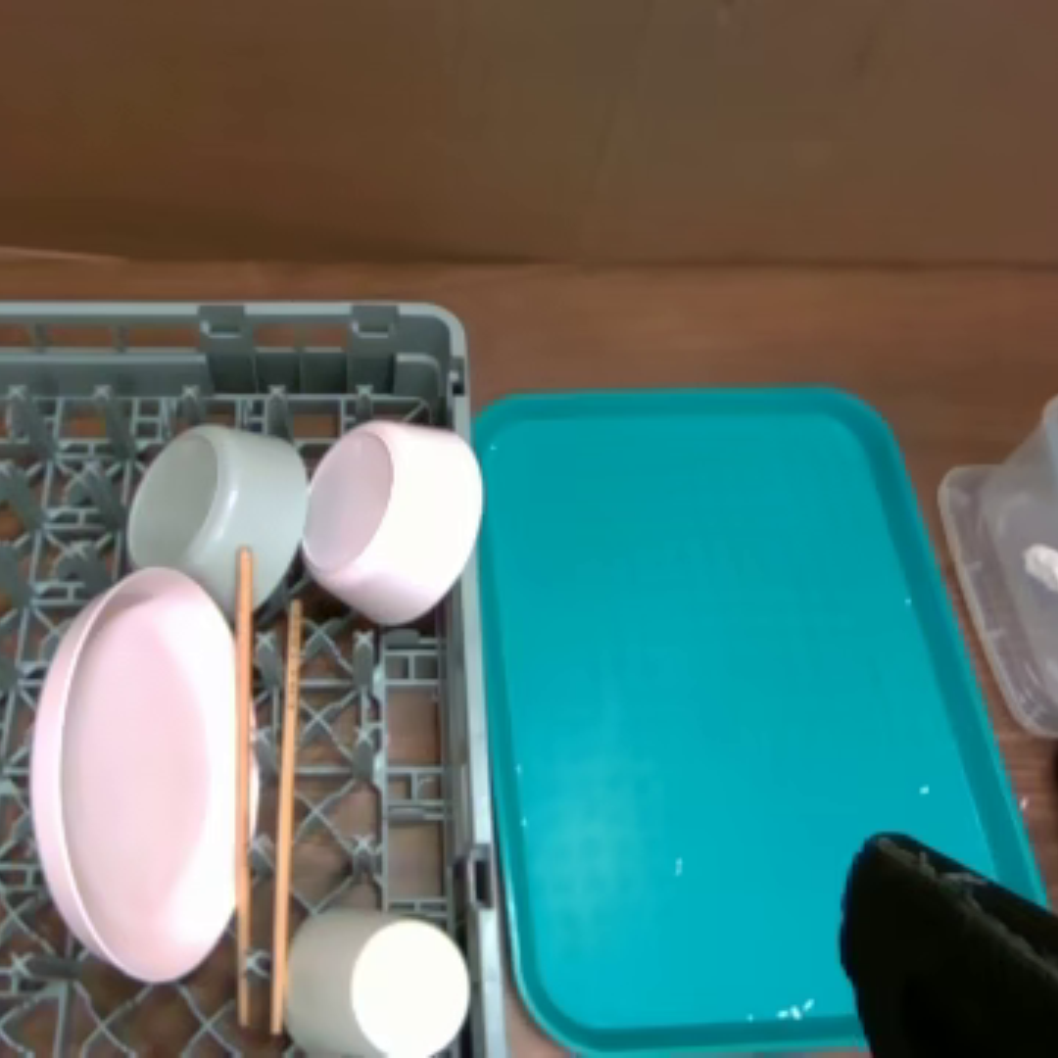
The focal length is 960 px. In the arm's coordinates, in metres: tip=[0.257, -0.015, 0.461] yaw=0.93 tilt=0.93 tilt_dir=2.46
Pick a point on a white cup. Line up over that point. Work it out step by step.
White cup: at (380, 988)
Going straight down, the gripper lands at: (343, 987)
Gap right in the picture ≈ 0.016 m
Gap up in the picture ≈ 0.000 m
Picture right, in the arm's axes = (cos(yaw), sin(yaw)) = (cos(0.93), sin(0.93)) = (0.598, 0.802)
Picture up, in the arm's axes = (-sin(yaw), cos(yaw)) = (-0.802, 0.598)
Move = gap right × picture right + gap up × picture up = 0.016 × (0.598, 0.802) + 0.000 × (-0.802, 0.598) = (0.010, 0.013) m
Target = tip + move = (0.257, -0.015) + (0.010, 0.013) = (0.267, -0.002) m
Distance to move = √(0.010² + 0.013²) = 0.016 m
Lined up before the move (within 0.02 m)? 0.016 < 0.02, so yes
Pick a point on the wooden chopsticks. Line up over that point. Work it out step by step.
Wooden chopsticks: at (286, 780)
Going straight down, the gripper lands at: (343, 987)
Gap right in the picture ≈ -0.033 m
Gap up in the picture ≈ 0.105 m
Picture right, in the arm's axes = (cos(yaw), sin(yaw)) = (cos(0.93), sin(0.93)) = (0.598, 0.802)
Picture up, in the arm's axes = (-sin(yaw), cos(yaw)) = (-0.802, 0.598)
Move = gap right × picture right + gap up × picture up = -0.033 × (0.598, 0.802) + 0.105 × (-0.802, 0.598) = (-0.104, 0.036) m
Target = tip + move = (0.257, -0.015) + (-0.104, 0.036) = (0.153, 0.021) m
Distance to move = √((-0.104)² + 0.036²) = 0.110 m
Lined up before the move (within 0.02 m)? 0.110 ≥ 0.02, so no
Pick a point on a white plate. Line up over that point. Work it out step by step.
White plate: at (148, 771)
Going straight down, the gripper lands at: (343, 987)
Gap right in the picture ≈ -0.095 m
Gap up in the picture ≈ 0.092 m
Picture right, in the arm's axes = (cos(yaw), sin(yaw)) = (cos(0.93), sin(0.93)) = (0.598, 0.802)
Picture up, in the arm's axes = (-sin(yaw), cos(yaw)) = (-0.802, 0.598)
Move = gap right × picture right + gap up × picture up = -0.095 × (0.598, 0.802) + 0.092 × (-0.802, 0.598) = (-0.131, -0.021) m
Target = tip + move = (0.257, -0.015) + (-0.131, -0.021) = (0.126, -0.036) m
Distance to move = √((-0.131)² + (-0.021)²) = 0.133 m
Lined up before the move (within 0.02 m)? 0.133 ≥ 0.02, so no
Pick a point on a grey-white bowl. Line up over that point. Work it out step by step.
Grey-white bowl: at (221, 501)
Going straight down, the gripper lands at: (343, 987)
Gap right in the picture ≈ -0.070 m
Gap up in the picture ≈ 0.230 m
Picture right, in the arm's axes = (cos(yaw), sin(yaw)) = (cos(0.93), sin(0.93)) = (0.598, 0.802)
Picture up, in the arm's axes = (-sin(yaw), cos(yaw)) = (-0.802, 0.598)
Move = gap right × picture right + gap up × picture up = -0.070 × (0.598, 0.802) + 0.230 × (-0.802, 0.598) = (-0.226, 0.081) m
Target = tip + move = (0.257, -0.015) + (-0.226, 0.081) = (0.031, 0.066) m
Distance to move = √((-0.226)² + 0.081²) = 0.240 m
Lined up before the move (within 0.02 m)? 0.240 ≥ 0.02, so no
